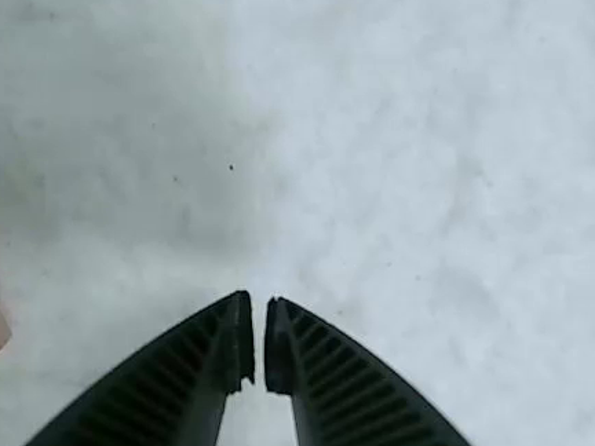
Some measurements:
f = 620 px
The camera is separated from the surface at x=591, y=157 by 125 mm.
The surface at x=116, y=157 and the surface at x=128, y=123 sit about 8 mm from each other.
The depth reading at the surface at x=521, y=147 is 124 mm.
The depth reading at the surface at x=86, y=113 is 121 mm.
